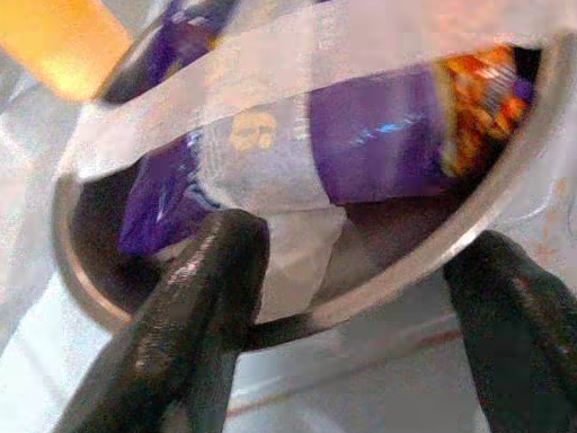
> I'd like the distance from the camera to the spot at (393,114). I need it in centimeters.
9.7cm
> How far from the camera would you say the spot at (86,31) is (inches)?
9.3in
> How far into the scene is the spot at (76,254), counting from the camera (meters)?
0.143m
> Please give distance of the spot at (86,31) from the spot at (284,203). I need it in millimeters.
180mm
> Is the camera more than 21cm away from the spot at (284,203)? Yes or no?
no
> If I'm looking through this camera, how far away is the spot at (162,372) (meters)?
0.060m
